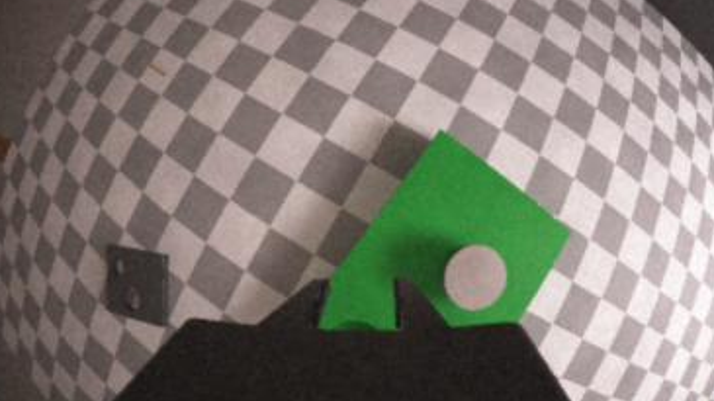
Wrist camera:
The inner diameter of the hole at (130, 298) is 0.023 meters.
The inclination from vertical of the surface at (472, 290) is 90°.
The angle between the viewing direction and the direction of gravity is 6°.
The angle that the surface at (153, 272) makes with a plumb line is 88°.
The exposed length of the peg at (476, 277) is 0.021 meters.
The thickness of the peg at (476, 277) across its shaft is 0.045 meters.
